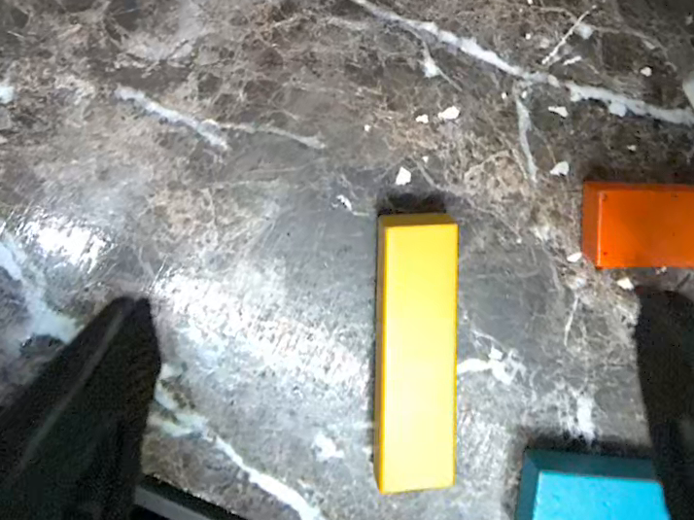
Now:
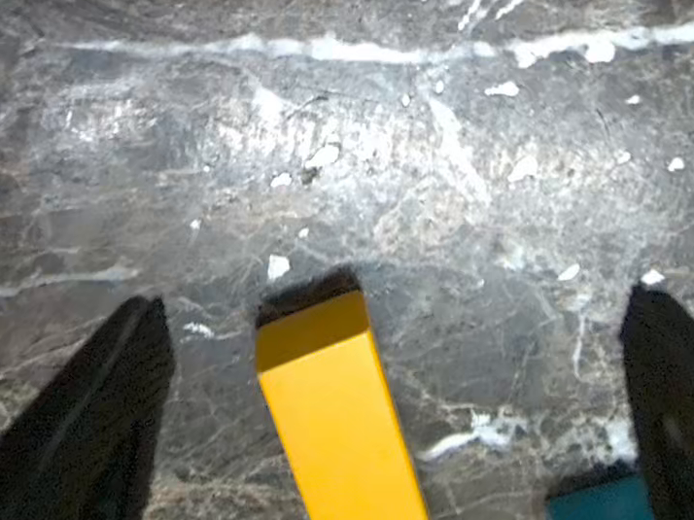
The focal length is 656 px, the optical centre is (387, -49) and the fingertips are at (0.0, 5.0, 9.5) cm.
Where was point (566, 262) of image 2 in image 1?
[573, 248]
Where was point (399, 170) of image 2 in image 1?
[489, 139]
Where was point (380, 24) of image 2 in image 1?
[501, 44]
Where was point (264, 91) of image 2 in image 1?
[429, 59]
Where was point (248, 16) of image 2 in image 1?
[434, 12]
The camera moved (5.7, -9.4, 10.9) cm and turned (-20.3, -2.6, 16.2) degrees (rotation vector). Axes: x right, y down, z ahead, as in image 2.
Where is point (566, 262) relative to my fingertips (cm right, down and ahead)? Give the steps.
In image 1: (573, 248)
Lens distortion: small
Corrected for the turn = (573, 248) rotated by (20.3, 2.6, -16.2) degrees = (630, -59)
Disparity in y = -59 - 262 = -321 px
Pixels from centre = -59 - (-49) = -10 px
Depth = (focal length * move down - pixels from centre * move ahead) / disparity = (656 * (-9.4) - (-10) * 10.9) / (-321) = (-6166.4 - (-109)) / (-321) = -6057.4 / (-321) = 18.9 cm
Right of the camera: about 5.2 cm
Down from the camera: about 8.4 cm
Offset = (right, down, depth) - fingertips = (5.2, 8.4, 18.9) - (0.0, 5.0, 9.5) = (5.2, 3.4, 9.4) cm
If I closed now, would that point be between the fingertips? no
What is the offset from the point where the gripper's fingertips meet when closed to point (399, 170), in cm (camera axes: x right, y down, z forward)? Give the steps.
In image 1: (489, 139)
Lens distortion: small
Corrected for the turn = (489, 139) rotated by (20.3, 2.6, -16.2) degrees = (531, -134)
Disparity in y = -134 - 170 = -304 px
Pixels from centre = -134 - (-49) = -85 px
Depth = (focal length * move down - pixels from centre * move ahead) / disparity = (656 * (-9.4) - (-85) * 10.9) / (-304) = (-6166.4 - (-926.5)) / (-304) = -5239.9 / (-304) = 17.2 cm
Right of the camera: about 0.3 cm
Down from the camera: about 5.4 cm
Offset = (right, down, depth) - fingertips = (0.3, 5.4, 17.2) - (0.0, 5.0, 9.5) = (0.3, 0.4, 7.7) cm
If I closed now, would that point be between the fingertips? no
